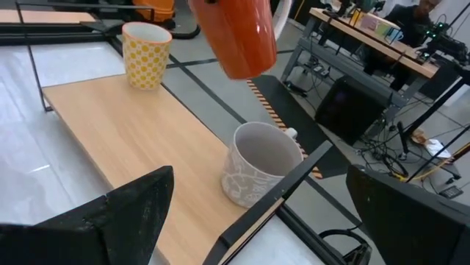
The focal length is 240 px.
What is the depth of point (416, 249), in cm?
7.0
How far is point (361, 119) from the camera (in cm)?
208.6
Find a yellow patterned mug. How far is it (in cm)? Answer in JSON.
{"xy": [145, 44], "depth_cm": 39.8}
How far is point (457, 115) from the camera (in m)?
2.690
